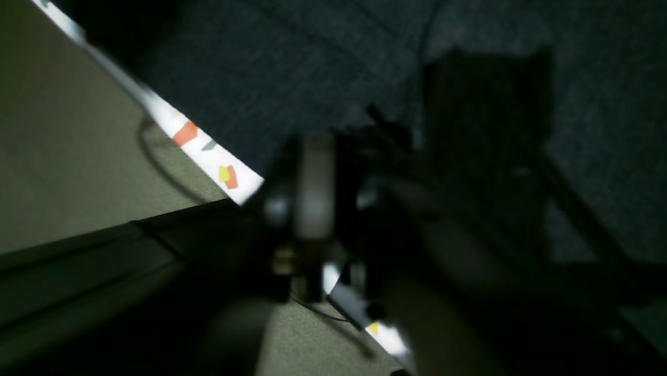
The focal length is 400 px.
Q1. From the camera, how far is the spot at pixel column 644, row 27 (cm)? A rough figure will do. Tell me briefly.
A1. Estimated at 16 cm.

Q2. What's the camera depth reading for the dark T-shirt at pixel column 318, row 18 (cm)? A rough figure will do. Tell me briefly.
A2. The depth is 18 cm.

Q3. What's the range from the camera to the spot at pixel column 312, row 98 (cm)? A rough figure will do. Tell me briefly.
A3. Around 19 cm.

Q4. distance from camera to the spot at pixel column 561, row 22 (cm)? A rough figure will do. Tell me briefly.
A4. Roughly 17 cm from the viewpoint.

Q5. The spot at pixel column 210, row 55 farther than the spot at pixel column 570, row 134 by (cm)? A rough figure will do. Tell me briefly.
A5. It's 3 cm deeper.

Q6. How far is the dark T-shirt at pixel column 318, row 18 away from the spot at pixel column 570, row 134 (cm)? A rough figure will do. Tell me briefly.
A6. Best guess: 12 cm.

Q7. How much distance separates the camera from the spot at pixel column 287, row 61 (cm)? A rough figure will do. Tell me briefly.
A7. The spot at pixel column 287, row 61 sits about 19 cm away.

